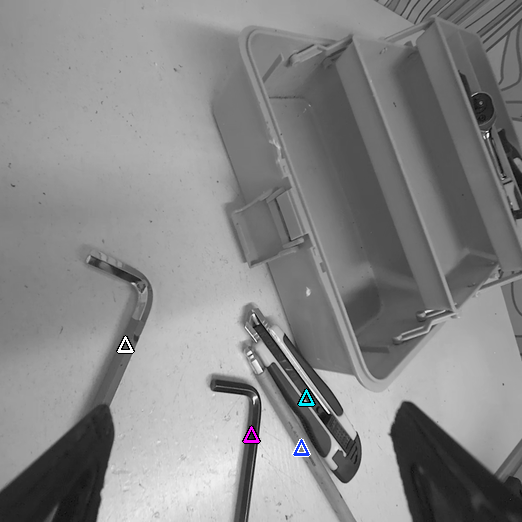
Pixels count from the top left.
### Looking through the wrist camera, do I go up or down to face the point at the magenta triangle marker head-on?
Down.

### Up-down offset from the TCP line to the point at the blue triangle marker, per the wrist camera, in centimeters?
Down by 15.3 centimetres.

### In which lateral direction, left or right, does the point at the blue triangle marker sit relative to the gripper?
Right.

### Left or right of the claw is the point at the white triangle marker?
Left.

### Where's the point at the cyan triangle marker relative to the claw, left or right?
Right.

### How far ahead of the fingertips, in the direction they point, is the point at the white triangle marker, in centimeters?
Roughly 8.4 centimetres.

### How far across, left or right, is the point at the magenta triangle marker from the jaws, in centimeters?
Right by 0.2 centimetres.

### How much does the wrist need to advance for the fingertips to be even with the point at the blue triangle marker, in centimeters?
Roughly 8.8 centimetres.

